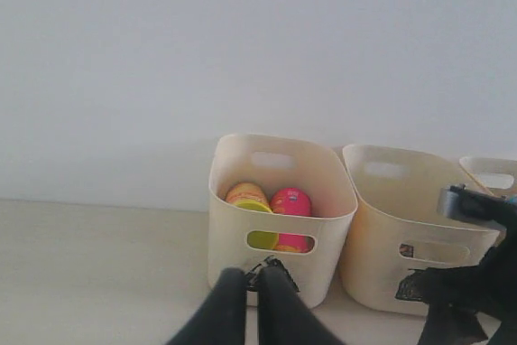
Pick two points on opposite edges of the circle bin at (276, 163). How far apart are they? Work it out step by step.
Physical size ≈ 15.7 cm
Edge pixels: (210, 203), (346, 233)
Apparent size = √((346 − 210)² + (233 − 203)²) = 139 px
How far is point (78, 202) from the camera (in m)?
0.719
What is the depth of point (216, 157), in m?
0.598
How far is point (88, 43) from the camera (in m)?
0.605
